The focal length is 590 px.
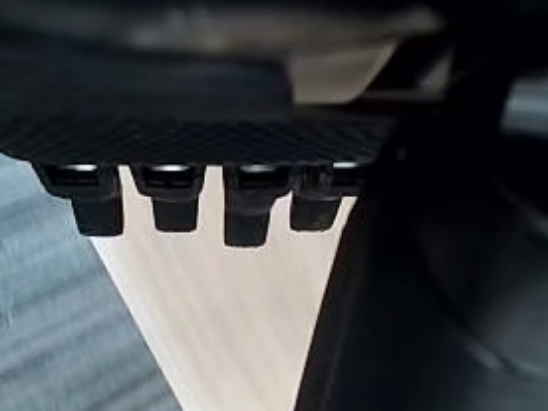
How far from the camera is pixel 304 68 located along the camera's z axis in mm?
56

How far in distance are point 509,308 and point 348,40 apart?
2.5cm

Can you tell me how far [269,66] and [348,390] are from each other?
3.0 centimetres

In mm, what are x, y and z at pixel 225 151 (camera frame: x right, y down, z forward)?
(-6, -7, 79)

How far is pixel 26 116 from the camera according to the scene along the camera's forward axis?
6.5cm

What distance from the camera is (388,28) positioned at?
53mm

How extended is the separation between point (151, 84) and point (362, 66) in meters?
0.02

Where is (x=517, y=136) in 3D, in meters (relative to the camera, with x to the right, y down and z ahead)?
(0.019, -0.005, 0.053)

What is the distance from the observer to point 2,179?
0.60m

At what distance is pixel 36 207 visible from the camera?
605 millimetres

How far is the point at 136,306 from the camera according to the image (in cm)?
60.5

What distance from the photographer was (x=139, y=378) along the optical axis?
0.60 metres

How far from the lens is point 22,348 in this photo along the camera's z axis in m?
0.55

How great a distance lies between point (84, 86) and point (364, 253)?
3.0cm

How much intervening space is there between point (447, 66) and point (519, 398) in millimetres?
28

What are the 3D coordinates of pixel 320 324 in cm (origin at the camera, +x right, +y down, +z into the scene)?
(0.5, 1.3, 6.3)

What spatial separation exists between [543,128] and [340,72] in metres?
0.02

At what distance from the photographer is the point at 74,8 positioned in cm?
4.9
